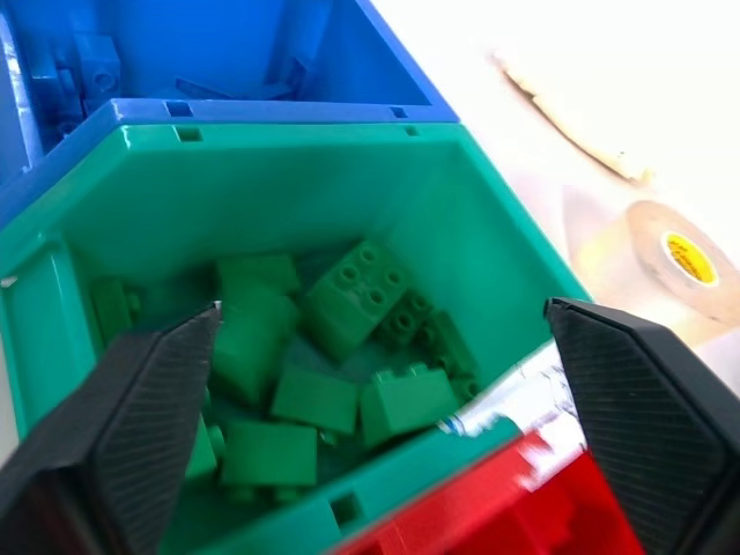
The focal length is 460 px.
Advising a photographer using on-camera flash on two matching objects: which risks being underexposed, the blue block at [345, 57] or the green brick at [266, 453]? The blue block.
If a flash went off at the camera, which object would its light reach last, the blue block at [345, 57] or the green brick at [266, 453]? The blue block.
